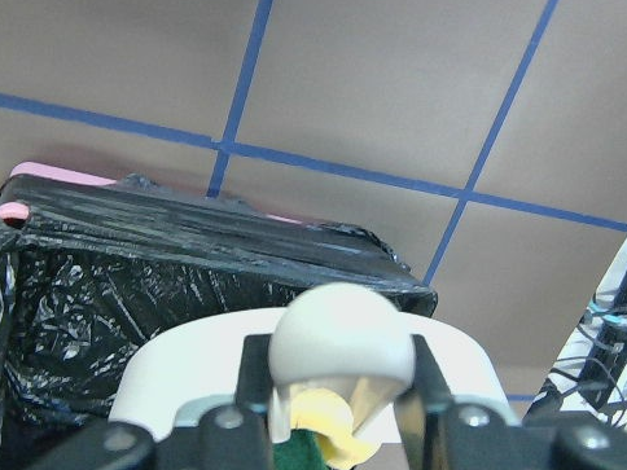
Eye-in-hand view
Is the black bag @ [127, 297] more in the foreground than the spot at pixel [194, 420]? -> no
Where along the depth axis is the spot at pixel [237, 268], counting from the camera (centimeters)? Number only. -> 37.3
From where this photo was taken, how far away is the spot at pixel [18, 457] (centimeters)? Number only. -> 44.5
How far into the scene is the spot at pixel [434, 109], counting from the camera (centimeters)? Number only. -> 49.1
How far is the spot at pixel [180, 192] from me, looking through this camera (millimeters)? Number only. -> 437
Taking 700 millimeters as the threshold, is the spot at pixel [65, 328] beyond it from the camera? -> no
